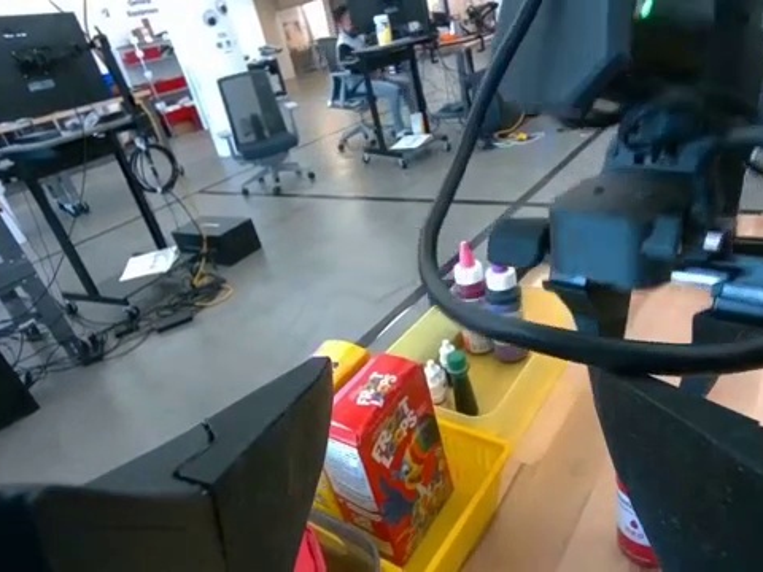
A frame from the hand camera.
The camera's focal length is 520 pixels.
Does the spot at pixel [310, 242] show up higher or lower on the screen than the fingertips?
Higher
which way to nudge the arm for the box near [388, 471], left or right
left
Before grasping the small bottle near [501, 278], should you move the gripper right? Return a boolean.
True
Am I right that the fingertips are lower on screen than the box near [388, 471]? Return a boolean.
False
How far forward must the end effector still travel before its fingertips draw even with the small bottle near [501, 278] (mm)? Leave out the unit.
351
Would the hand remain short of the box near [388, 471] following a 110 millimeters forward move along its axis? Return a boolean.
True
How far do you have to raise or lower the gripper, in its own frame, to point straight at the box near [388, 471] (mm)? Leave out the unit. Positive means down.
157
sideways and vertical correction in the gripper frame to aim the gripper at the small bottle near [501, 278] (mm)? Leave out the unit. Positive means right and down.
63, 95
